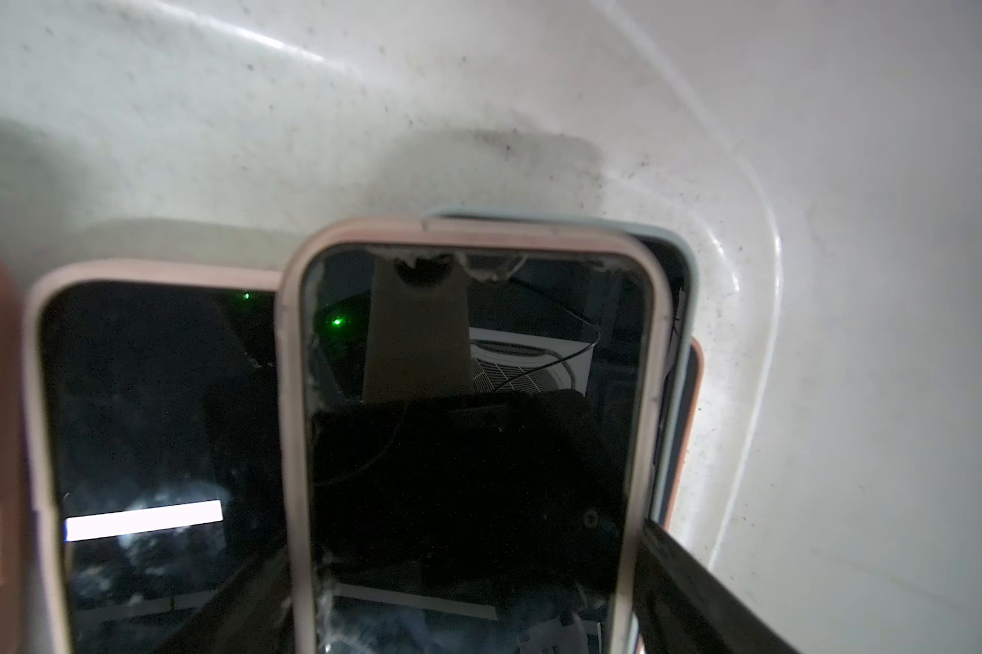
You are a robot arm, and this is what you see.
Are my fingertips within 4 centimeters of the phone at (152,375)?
No
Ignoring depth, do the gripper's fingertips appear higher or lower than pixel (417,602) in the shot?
Higher
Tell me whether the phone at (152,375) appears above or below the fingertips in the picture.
Above
